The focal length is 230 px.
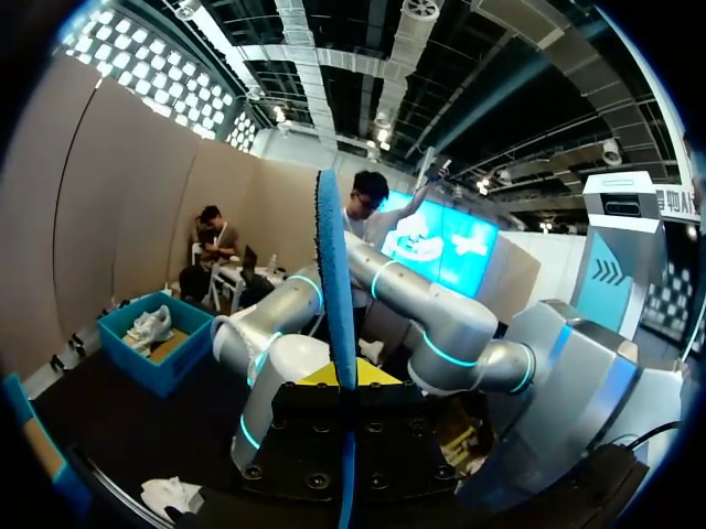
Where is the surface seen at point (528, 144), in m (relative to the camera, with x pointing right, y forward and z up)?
(3.901, 3.447, 2.748)

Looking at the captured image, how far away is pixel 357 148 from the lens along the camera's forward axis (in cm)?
685.2

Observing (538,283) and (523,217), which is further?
(523,217)

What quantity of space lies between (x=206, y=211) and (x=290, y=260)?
111.5cm

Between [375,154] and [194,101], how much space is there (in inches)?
218.18

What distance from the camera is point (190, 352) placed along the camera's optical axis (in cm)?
59.3

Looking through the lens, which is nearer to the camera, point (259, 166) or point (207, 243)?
point (207, 243)

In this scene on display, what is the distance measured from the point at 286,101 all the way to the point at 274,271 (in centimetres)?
574.3

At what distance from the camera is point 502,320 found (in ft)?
7.50

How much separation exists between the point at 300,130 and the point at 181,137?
571.5cm

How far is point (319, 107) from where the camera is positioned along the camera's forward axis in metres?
4.78

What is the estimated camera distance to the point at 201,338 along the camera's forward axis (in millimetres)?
673

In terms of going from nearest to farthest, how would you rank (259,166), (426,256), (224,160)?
(426,256) → (224,160) → (259,166)

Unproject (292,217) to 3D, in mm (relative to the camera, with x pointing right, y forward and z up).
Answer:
(-642, 2470, 575)

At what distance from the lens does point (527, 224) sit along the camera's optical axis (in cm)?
594.1

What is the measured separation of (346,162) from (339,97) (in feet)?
7.94

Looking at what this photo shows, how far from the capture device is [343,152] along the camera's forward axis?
686.4cm

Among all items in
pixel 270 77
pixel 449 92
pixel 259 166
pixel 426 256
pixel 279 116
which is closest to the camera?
pixel 426 256

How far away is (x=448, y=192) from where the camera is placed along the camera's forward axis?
6.55 meters

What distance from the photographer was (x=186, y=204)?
1952 millimetres

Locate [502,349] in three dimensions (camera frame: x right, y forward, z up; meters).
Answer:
(0.313, 0.390, -0.166)

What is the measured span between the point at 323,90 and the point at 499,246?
4615mm

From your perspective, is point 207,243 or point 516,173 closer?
point 207,243
